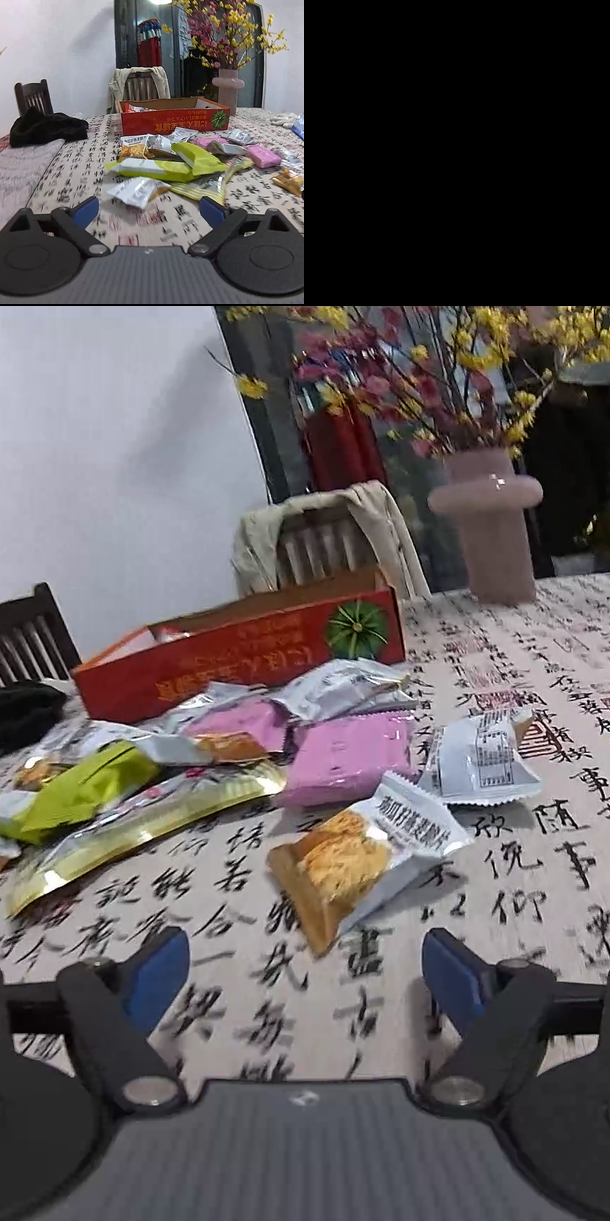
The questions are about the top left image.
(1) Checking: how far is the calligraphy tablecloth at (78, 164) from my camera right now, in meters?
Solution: Somewhere near 0.340 meters.
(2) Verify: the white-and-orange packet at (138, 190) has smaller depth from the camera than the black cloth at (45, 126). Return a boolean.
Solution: true
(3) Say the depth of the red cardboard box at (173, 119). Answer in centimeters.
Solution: About 46.0 centimeters from the camera.
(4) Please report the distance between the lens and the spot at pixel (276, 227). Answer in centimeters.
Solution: It's roughly 7.0 centimeters from the lens.
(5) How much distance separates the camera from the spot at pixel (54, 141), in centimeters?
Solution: The spot at pixel (54, 141) sits about 41.4 centimeters away.
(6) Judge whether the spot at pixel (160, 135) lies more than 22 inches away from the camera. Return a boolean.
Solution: false
